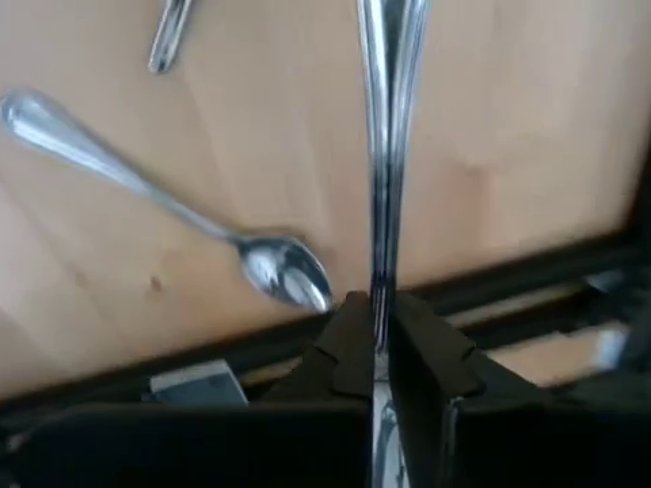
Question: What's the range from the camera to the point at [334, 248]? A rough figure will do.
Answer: approximately 26 centimeters

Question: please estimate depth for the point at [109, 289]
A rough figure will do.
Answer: approximately 25 centimeters

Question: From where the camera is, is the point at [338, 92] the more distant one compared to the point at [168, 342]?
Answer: no

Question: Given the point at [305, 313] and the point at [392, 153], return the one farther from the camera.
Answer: the point at [305, 313]

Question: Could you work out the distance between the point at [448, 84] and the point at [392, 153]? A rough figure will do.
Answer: approximately 14 centimeters

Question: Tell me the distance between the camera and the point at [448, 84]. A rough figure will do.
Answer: approximately 21 centimeters

